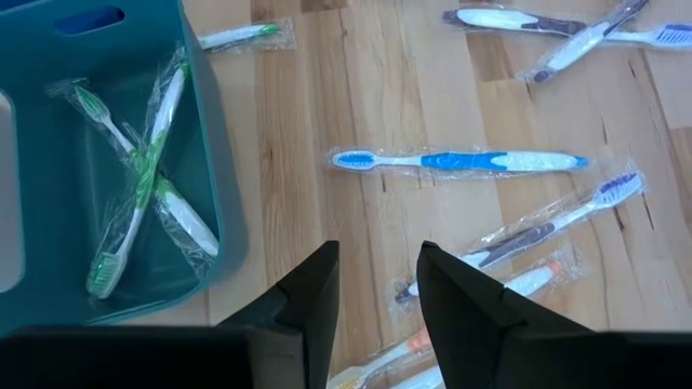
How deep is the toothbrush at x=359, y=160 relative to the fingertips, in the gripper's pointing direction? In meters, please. Close to 0.15 meters.
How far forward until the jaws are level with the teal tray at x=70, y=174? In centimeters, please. The teal tray at x=70, y=174 is 16 centimeters ahead.
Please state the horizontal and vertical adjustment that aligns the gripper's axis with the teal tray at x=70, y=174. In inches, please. Shift 9 inches left and 1 inch down.
